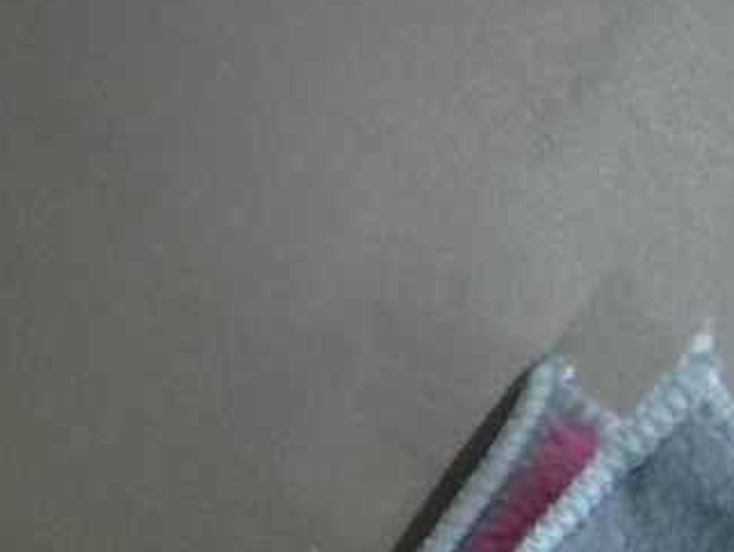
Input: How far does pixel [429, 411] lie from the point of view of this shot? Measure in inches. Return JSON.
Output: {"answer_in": 6.5}
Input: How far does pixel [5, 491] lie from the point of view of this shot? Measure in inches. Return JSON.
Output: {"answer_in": 5.5}
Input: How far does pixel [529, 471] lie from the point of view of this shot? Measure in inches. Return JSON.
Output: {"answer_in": 6.6}
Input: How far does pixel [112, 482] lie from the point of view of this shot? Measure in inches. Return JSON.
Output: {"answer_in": 5.8}
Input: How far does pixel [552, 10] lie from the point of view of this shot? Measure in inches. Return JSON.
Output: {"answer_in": 6.9}
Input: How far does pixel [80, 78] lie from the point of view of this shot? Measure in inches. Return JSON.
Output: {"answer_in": 5.8}
